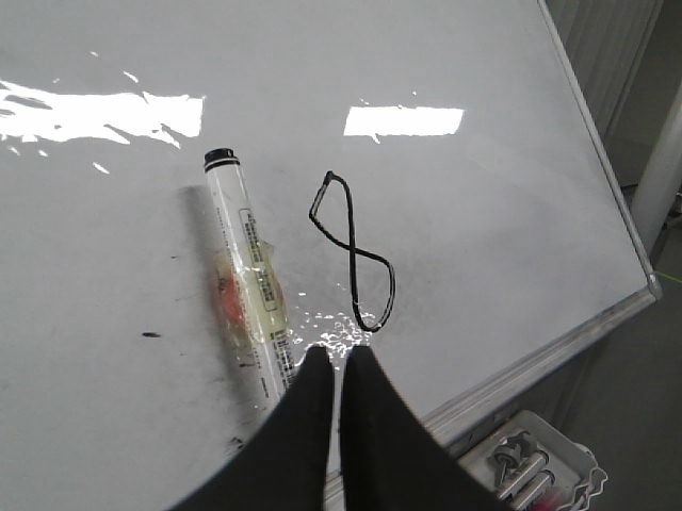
Along the viewing direction, how far away is the surface at (x=485, y=320)? Measure in mm. About 365 mm
distance camera the surface at (x=437, y=232)
Measure in mm. About 357 mm
Work out whether the surface at (x=370, y=335) or the surface at (x=555, y=235) is the more distant one. The surface at (x=555, y=235)
Checking: how far is the surface at (x=179, y=35) from my camera right now? Measure in mm. About 256 mm
Guess how far the surface at (x=187, y=218) is from the lens. Measure in mm. About 229 mm
Where along the depth axis is the surface at (x=97, y=44), counting from the camera? Measure in mm. About 225 mm
